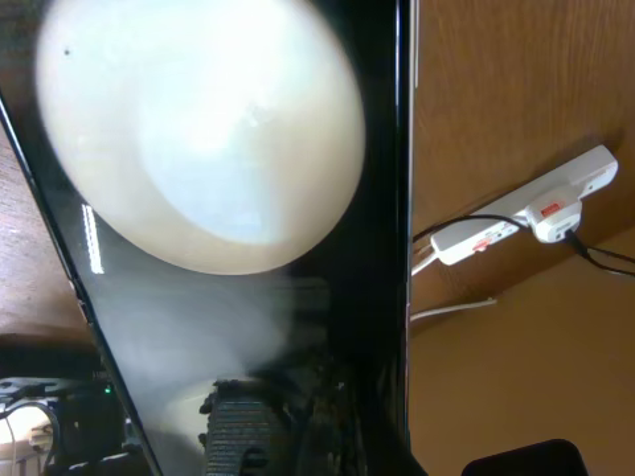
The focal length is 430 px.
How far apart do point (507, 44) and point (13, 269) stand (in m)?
0.361

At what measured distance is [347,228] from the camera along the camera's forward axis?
0.258ft

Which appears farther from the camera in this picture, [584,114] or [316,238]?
[584,114]

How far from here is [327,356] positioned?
0.092 metres

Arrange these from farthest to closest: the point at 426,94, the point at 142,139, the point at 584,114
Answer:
the point at 584,114 → the point at 426,94 → the point at 142,139

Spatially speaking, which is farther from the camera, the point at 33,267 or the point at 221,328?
the point at 33,267

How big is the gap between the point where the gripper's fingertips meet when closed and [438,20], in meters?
0.222

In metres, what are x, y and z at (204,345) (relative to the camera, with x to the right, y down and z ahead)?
(-0.024, 0.023, 0.095)

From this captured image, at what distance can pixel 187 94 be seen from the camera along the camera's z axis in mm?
70

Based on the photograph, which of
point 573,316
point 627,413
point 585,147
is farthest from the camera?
point 573,316

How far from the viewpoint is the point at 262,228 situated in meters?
0.080

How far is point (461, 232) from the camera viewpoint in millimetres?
459

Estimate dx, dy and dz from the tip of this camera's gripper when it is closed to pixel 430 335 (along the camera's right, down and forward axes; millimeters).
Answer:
(220, 161, 749)

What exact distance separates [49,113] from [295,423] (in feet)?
0.260

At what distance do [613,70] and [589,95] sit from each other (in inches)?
1.00

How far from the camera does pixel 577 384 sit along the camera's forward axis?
2.297 feet

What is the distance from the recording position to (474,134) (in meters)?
0.340

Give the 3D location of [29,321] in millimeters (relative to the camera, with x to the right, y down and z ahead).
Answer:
(-233, 68, 367)

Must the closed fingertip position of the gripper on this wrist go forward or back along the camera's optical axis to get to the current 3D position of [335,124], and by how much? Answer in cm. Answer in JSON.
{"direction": "back", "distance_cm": 2.4}

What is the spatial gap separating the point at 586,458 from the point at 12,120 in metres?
0.848

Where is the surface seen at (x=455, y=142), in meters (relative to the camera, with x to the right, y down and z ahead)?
(0.113, -0.078, 0.341)

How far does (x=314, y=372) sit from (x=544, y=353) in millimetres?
788

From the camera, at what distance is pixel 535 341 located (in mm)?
755

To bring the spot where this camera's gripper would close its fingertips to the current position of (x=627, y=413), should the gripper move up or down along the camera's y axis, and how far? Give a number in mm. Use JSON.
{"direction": "down", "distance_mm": 254}

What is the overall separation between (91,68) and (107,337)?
2.29 inches

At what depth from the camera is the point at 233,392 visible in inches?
3.89
